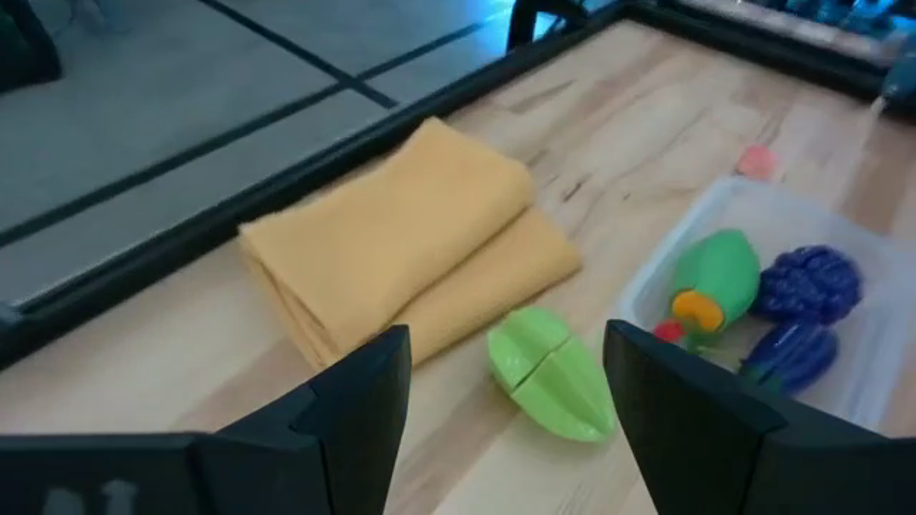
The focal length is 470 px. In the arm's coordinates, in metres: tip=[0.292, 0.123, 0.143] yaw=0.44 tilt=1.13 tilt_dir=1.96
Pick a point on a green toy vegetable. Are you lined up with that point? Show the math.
Green toy vegetable: at (548, 372)
Where the gripper would land if lowered straight down: below the picture
Gap right in the picture ≈ 0.043 m
Gap up in the picture ≈ 0.061 m
Picture right, in the arm's axes = (cos(yaw), sin(yaw)) = (cos(0.44), sin(0.44)) = (0.905, 0.426)
Picture up, in the arm's axes = (-sin(yaw), cos(yaw)) = (-0.426, 0.905)
Move = gap right * picture right + gap up * picture up = 0.043 * (0.905, 0.426) + 0.061 * (-0.426, 0.905) = (0.013, 0.074) m
Goal = tip + move = (0.292, 0.123) + (0.013, 0.074) = (0.305, 0.197) m
Distance to move = sqrt(0.013^2 + 0.074^2) = 0.075 m
Lined up (within 0.02 m)? 0.075 >= 0.02, so no
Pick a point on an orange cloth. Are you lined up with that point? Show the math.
Orange cloth: at (424, 248)
Where the gripper would land if lowered straight down: below the picture
Gap right in the picture ≈ -0.024 m
Gap up in the picture ≈ 0.144 m
Picture right, in the arm's axes = (cos(yaw), sin(yaw)) = (cos(0.44), sin(0.44)) = (0.905, 0.426)
Picture up, in the arm's axes = (-sin(yaw), cos(yaw)) = (-0.426, 0.905)
Move = gap right * picture right + gap up * picture up = -0.024 * (0.905, 0.426) + 0.144 * (-0.426, 0.905) = (-0.083, 0.120) m
Goal = tip + move = (0.292, 0.123) + (-0.083, 0.120) = (0.209, 0.243) m
Distance to move = sqrt((-0.083)^2 + 0.120^2) = 0.146 m
Lined up (within 0.02 m)? 0.146 >= 0.02, so no
